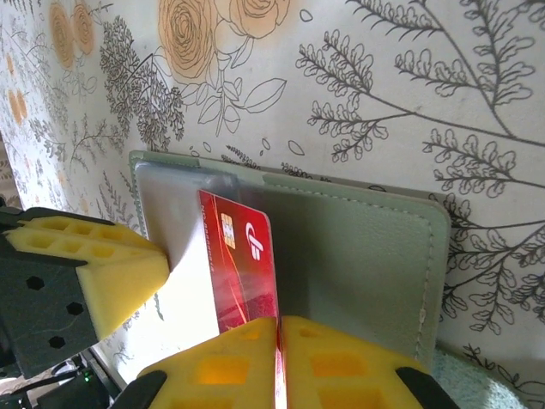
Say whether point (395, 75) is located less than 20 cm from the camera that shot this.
Yes.
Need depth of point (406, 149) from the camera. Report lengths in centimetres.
Roughly 8.1 cm from the viewpoint.
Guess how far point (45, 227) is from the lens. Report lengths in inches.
Around 6.1 in.
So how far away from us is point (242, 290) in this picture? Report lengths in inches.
4.5 in, roughly.
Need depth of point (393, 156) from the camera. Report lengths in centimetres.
It's roughly 8.4 cm from the lens.
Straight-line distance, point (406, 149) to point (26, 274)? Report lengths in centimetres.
Roughly 13.7 cm in a straight line.
